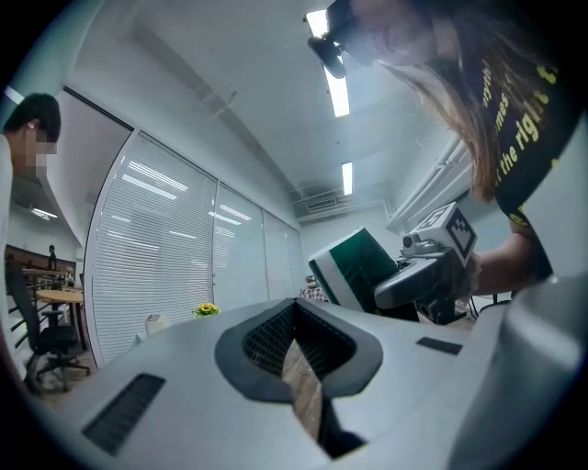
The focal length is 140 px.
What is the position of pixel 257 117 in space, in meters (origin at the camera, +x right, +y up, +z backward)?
(-0.582, 1.851, -1.812)

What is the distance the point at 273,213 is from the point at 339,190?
229.9cm

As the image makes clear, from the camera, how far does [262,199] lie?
270.5cm

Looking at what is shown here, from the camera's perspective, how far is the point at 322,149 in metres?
2.643

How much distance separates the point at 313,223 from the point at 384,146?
10.337 ft

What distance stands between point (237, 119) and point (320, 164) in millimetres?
2021

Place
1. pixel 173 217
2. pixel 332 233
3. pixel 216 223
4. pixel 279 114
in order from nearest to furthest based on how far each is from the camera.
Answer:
pixel 173 217
pixel 216 223
pixel 279 114
pixel 332 233

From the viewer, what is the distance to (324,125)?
2.087 m

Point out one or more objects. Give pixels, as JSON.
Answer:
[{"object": "white ceiling", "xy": [229, 74]}]

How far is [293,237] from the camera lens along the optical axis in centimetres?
406.2

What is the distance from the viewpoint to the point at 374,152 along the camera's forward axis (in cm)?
266.8

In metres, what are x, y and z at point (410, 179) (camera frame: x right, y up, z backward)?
(2.991, 1.374, -2.815)

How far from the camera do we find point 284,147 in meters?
2.504

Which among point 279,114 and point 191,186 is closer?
point 191,186

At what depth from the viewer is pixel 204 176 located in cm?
146.0

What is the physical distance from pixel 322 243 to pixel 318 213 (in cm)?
101.1

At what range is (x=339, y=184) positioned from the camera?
3910 millimetres

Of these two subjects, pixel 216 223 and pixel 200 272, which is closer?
pixel 200 272
